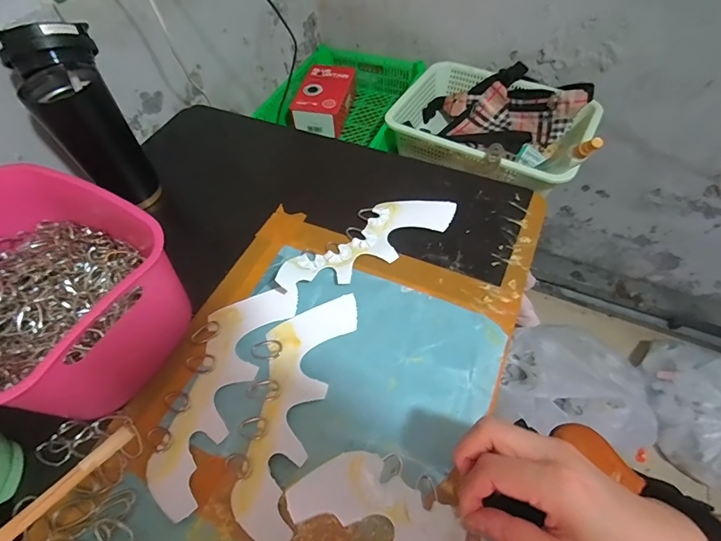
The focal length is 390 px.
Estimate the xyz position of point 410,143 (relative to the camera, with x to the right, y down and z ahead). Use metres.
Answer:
(0.104, -0.266, 0.820)

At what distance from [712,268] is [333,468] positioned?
4.215 ft

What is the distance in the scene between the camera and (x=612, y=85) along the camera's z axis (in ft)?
2.823

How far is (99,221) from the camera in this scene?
43.2 cm

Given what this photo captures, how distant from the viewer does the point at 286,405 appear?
369 mm

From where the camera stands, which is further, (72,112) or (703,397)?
(703,397)

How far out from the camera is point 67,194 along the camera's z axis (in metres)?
0.409

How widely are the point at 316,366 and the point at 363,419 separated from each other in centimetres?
6.9

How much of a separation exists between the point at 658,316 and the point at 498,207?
3.251 ft

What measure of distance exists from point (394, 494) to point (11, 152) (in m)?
0.571

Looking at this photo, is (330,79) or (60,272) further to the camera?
(330,79)

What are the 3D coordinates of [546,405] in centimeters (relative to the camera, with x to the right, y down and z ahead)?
(44.4, 32.1, 94.8)

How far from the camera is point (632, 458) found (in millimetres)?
1047

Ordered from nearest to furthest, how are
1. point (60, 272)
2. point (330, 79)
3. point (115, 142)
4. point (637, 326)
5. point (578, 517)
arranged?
1. point (578, 517)
2. point (60, 272)
3. point (115, 142)
4. point (330, 79)
5. point (637, 326)

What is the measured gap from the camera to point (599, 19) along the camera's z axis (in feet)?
2.432

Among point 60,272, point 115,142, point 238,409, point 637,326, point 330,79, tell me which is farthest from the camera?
point 637,326

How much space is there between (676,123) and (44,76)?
1.154 m

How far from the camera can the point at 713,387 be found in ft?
3.119

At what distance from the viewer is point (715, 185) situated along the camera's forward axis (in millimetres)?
903

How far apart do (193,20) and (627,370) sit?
4.169 feet

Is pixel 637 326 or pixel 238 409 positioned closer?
pixel 238 409

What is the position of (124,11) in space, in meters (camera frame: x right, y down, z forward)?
(-0.327, -0.359, 0.532)

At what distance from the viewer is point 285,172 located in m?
0.619
